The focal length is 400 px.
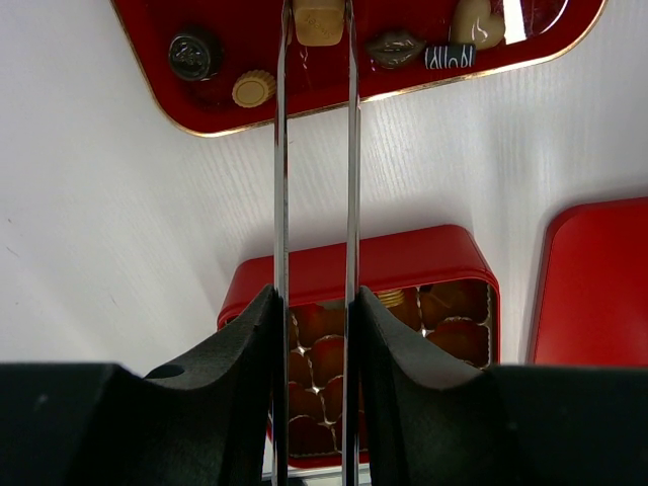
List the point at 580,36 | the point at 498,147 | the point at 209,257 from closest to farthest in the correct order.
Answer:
the point at 580,36 < the point at 498,147 < the point at 209,257

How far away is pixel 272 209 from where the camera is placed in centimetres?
27.8

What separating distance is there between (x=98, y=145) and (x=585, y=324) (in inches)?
15.26

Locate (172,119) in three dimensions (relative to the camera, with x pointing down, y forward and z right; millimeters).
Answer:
(-72, 226, -87)

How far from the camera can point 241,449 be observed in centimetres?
7.0

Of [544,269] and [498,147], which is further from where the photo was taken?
[544,269]

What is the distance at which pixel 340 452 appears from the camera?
0.341 meters

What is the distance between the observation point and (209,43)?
211 mm

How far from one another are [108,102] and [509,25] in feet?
0.775

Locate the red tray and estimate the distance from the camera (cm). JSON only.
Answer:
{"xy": [204, 113], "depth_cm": 23.7}

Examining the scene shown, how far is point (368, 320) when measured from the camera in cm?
10.8

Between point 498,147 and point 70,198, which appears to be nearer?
point 498,147

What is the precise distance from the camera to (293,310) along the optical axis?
0.887 ft

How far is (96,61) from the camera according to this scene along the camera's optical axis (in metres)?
0.230

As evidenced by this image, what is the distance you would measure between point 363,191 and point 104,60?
17.5cm

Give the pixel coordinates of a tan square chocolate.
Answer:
[319, 20]

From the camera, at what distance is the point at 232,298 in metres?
0.263

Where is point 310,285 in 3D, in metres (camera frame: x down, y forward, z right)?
(0.025, 0.254, -0.009)

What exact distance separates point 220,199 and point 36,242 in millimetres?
151
